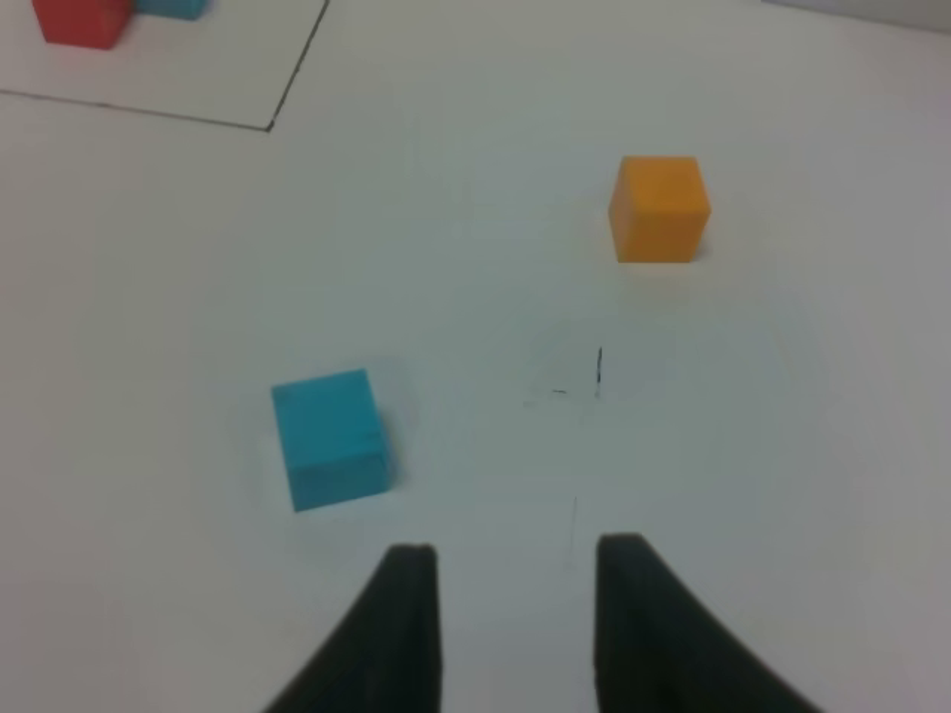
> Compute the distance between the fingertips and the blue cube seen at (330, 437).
24.9 centimeters
